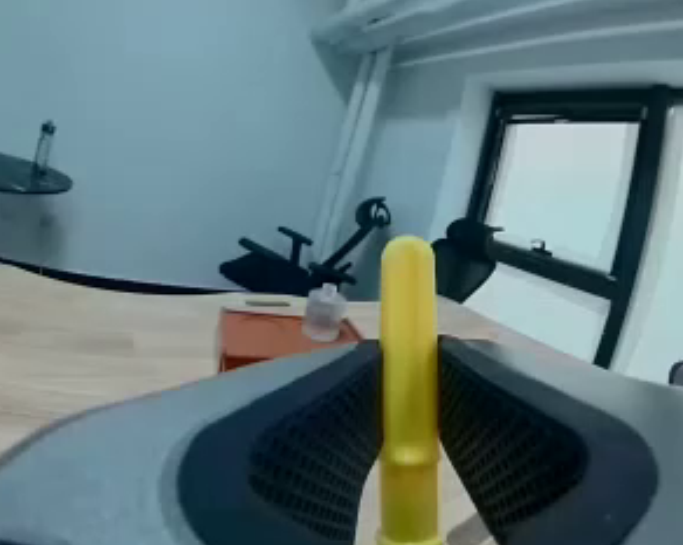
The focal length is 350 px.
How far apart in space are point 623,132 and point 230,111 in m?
2.187

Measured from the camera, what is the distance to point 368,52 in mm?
2010

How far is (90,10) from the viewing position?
141.8cm

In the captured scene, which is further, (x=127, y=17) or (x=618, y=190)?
(x=127, y=17)

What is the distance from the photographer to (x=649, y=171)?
1.053 metres

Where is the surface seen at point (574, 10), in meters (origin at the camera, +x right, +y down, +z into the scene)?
(0.979, -1.058, 1.009)

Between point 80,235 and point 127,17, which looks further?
point 80,235

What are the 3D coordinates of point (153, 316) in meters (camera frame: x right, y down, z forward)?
(-0.362, 0.098, 0.682)

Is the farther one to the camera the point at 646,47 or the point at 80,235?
the point at 80,235

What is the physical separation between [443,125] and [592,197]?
33.72 inches

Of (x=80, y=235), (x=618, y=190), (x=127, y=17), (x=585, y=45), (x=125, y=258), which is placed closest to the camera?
(x=585, y=45)

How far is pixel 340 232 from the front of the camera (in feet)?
7.295

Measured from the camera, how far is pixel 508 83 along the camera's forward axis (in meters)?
1.520

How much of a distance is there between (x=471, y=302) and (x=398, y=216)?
0.629 meters

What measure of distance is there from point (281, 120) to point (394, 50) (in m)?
0.918

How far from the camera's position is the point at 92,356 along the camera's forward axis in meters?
0.508

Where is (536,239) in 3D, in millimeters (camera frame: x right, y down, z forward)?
(955, -124, 1593)

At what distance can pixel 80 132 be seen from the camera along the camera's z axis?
1685 millimetres

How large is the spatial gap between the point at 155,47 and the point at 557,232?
7.881 ft

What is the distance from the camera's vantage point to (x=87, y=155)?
1756 mm

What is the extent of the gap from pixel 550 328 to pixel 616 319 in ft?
1.088

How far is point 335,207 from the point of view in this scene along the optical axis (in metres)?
2.156

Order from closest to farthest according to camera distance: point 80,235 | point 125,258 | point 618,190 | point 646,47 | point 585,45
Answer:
point 646,47 < point 585,45 < point 618,190 < point 80,235 < point 125,258
